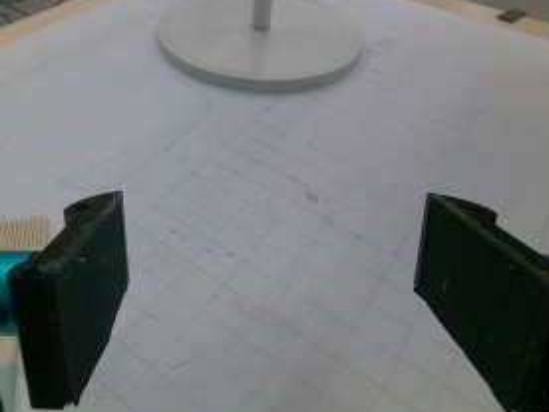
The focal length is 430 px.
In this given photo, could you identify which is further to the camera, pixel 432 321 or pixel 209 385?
pixel 432 321

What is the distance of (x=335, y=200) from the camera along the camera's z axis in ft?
0.976

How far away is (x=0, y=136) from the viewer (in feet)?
0.998

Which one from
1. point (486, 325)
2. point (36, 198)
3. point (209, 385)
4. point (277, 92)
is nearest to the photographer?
point (486, 325)

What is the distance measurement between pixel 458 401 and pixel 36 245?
0.238 meters

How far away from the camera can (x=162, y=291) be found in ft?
0.768

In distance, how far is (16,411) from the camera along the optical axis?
0.604 feet

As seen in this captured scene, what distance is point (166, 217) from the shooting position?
270mm

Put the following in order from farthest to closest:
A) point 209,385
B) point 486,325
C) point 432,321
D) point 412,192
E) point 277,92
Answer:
1. point 277,92
2. point 412,192
3. point 432,321
4. point 209,385
5. point 486,325

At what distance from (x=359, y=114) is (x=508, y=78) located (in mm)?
174

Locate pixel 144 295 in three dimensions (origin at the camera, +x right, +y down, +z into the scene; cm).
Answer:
(-7.2, 4.9, 23.1)

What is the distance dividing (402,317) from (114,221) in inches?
7.59

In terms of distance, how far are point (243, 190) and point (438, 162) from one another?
152mm

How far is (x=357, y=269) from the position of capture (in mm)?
261

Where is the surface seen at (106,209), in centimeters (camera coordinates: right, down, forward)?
(-3.5, 0.1, 8.7)

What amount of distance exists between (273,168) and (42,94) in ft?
0.683

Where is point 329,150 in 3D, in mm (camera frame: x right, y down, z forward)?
(41, -42, 333)

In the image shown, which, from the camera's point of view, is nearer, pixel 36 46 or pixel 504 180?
pixel 504 180

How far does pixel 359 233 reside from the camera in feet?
0.915

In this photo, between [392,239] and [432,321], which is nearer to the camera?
[432,321]

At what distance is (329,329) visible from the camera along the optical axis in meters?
0.232

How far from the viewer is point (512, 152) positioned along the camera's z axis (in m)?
0.355

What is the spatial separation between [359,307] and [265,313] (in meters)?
0.052
